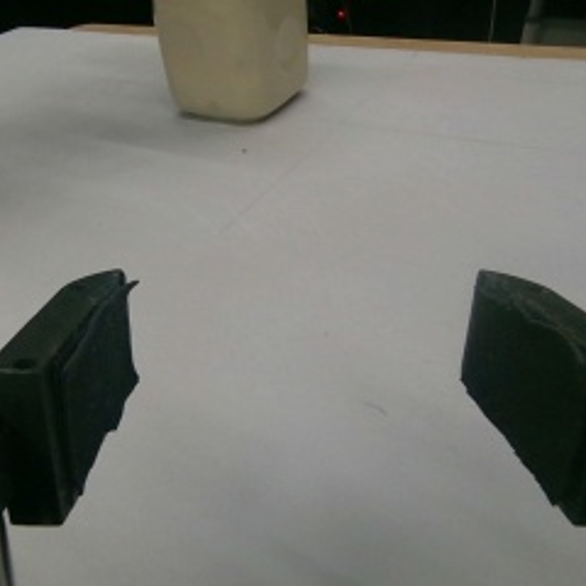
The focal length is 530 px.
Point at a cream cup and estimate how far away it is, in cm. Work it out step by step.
Pixel: (230, 57)
Endpoints: (164, 62), (306, 62)
Apparent size = 306 - 164 = 142 px
Actual size ≈ 9.3 cm
Distance = focal length · actual size / apparent size = 530 · 9.3 / 142 = 34.7 cm
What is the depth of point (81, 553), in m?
0.143
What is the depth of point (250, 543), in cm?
14.1
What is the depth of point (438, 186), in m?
0.265
